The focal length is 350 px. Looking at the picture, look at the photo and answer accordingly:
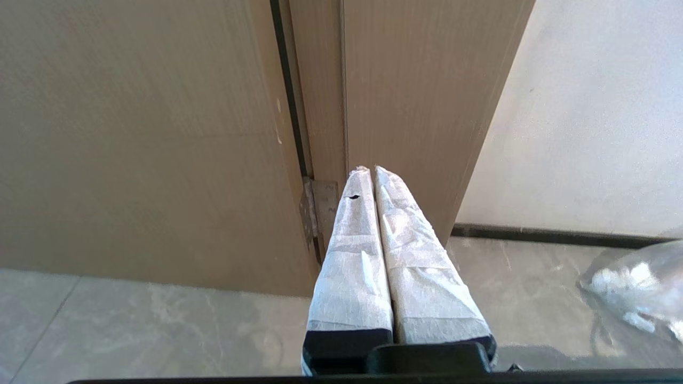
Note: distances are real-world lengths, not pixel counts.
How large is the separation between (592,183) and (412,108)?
0.531 metres

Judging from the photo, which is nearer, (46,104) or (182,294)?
(46,104)

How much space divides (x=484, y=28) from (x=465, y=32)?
0.019m

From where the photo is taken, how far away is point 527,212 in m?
0.822

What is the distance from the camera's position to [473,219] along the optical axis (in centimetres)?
86.6

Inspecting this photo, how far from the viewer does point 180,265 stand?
73.5 centimetres

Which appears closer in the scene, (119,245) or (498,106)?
(498,106)

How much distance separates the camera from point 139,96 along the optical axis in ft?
1.303

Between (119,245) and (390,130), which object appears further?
(119,245)

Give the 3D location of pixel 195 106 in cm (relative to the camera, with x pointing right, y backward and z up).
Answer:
(-16.8, -40.0, 10.5)

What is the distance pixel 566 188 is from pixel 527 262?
21.4cm

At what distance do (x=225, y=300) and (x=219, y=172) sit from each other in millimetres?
424

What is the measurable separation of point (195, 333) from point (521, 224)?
80.3 cm

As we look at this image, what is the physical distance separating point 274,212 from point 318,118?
0.533ft

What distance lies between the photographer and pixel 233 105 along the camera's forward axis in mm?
393

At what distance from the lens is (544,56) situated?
1.737 feet

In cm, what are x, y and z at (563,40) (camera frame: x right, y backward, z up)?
(32.5, -50.8, 23.2)

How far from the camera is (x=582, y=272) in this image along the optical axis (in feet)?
2.740

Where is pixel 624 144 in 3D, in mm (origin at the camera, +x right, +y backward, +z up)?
(522, -640, 99)

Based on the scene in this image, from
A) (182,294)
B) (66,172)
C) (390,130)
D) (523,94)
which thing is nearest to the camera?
(390,130)

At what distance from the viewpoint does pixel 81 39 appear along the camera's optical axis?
349mm

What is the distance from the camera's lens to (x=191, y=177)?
19.70 inches

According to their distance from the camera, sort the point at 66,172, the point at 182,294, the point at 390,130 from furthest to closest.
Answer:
the point at 182,294
the point at 66,172
the point at 390,130
